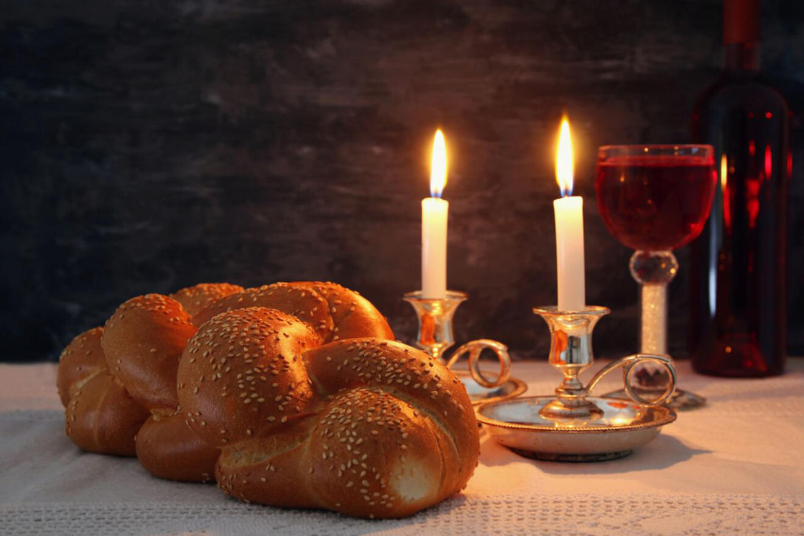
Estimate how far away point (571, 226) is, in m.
1.27
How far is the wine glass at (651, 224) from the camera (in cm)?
142.5
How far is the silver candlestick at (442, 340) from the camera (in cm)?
139.1
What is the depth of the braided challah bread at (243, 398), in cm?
120.3
